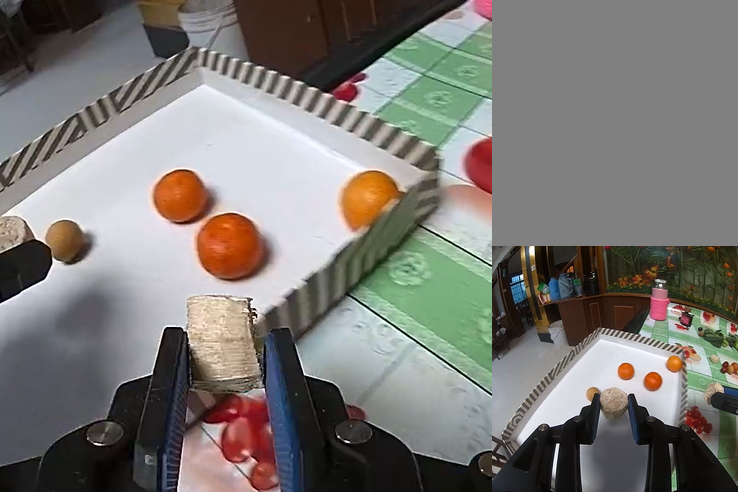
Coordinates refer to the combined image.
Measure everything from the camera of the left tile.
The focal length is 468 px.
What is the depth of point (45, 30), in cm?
350.7
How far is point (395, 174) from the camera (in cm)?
24.6
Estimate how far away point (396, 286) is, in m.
0.217
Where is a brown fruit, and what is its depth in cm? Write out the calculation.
Location: (64, 241)
Edges: (50, 225), (82, 257)
Size in the image = sqrt((82 - 50)^2 + (257 - 225)^2) = 45 px
Physical size: about 2.7 cm
Depth = focal length * physical size / size in the image = 468 * 2.7 / 45 = 28.1 cm
